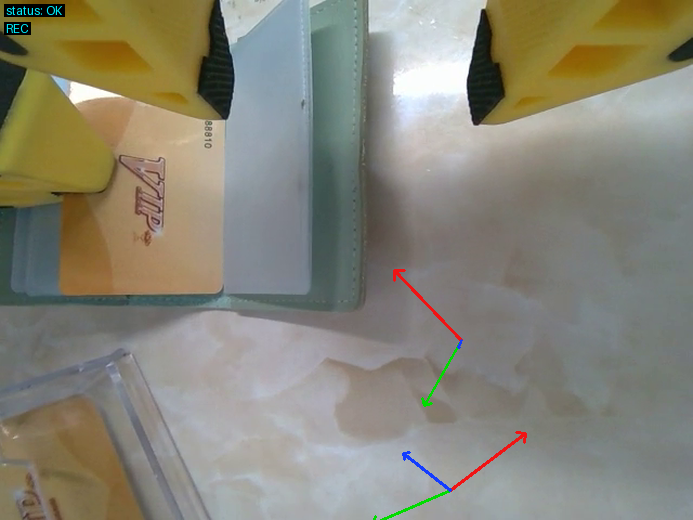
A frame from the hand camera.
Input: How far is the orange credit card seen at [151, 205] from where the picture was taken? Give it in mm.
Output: 153
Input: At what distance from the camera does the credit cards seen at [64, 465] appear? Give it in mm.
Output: 152
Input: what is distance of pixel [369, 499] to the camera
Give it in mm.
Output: 138
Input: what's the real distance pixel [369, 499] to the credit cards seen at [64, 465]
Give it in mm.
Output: 111
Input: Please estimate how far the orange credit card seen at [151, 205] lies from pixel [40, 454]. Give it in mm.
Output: 96
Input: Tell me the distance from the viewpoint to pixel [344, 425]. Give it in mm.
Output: 143
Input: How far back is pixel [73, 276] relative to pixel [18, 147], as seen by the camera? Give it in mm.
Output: 33
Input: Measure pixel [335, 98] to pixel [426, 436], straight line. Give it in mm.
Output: 110
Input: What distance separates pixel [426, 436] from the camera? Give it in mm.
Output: 133
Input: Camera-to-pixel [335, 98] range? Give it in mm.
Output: 134
